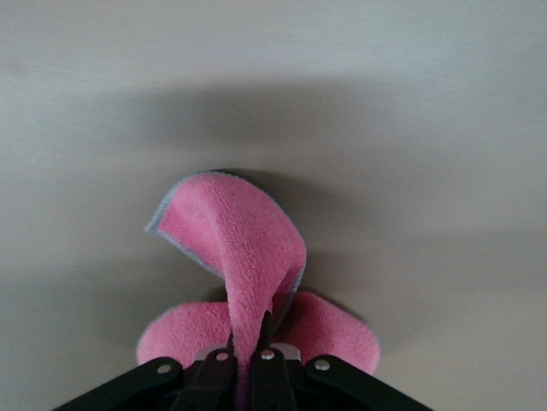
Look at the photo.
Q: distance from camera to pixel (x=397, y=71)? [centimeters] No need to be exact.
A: Pixel (x=397, y=71) sits about 16 centimeters away.
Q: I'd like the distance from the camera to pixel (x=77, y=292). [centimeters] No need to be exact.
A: About 23 centimeters.
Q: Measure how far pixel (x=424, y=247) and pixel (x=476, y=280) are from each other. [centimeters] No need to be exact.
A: About 4 centimeters, straight-line.
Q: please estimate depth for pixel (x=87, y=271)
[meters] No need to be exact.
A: Roughly 0.22 meters from the viewpoint.
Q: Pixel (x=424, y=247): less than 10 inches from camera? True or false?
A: true
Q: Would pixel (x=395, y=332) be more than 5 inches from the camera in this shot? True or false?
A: true
